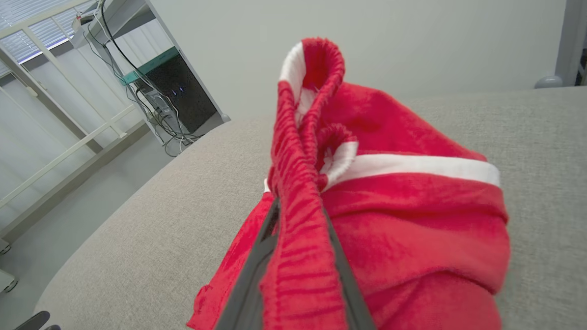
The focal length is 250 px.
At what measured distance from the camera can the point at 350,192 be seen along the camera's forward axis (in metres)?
0.11

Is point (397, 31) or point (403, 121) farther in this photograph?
point (397, 31)

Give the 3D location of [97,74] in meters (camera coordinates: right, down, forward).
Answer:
(-1.605, -0.742, 2.039)

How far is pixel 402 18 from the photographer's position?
0.50 meters

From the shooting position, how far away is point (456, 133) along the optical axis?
0.738 ft

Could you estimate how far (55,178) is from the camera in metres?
1.92

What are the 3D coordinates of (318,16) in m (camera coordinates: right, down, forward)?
(0.057, -0.335, 0.580)

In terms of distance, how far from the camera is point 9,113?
1.70 meters

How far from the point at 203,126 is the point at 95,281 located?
1.61 m

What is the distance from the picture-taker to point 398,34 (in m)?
0.52

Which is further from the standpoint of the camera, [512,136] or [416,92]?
[416,92]

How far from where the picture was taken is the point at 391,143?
12.8cm

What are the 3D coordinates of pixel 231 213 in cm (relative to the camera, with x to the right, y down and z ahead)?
(-6.7, 5.2, 26.5)

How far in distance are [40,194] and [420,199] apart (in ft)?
8.80

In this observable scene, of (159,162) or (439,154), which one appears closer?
(439,154)

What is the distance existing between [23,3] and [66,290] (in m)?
2.45

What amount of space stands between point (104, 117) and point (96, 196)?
800 millimetres

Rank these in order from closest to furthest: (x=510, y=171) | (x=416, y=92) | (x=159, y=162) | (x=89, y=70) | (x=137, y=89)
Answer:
1. (x=510, y=171)
2. (x=416, y=92)
3. (x=137, y=89)
4. (x=159, y=162)
5. (x=89, y=70)

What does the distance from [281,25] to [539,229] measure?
25.97 inches

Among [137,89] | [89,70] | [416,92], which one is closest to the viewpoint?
[416,92]

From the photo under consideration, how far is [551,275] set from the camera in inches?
4.55

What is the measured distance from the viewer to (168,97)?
60.24 inches

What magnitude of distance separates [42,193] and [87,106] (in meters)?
0.77
